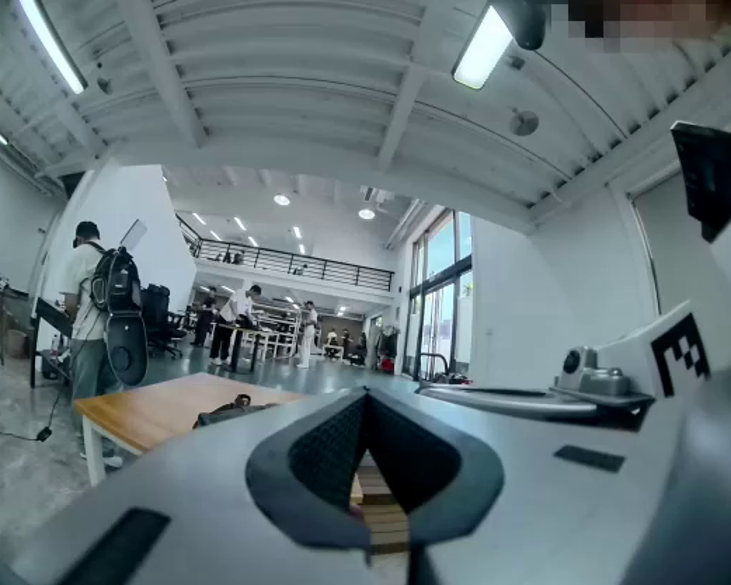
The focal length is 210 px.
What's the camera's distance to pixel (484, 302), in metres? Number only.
3.02
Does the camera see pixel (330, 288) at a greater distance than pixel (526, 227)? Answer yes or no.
Yes
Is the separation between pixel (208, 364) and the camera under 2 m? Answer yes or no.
No
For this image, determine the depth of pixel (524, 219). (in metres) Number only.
2.13
